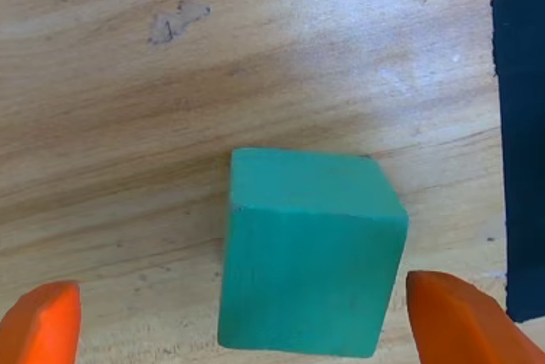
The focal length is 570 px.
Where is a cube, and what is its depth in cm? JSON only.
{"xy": [310, 254], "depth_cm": 13.2}
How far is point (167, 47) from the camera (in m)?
0.15
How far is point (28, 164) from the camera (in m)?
0.17
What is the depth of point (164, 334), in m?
0.20
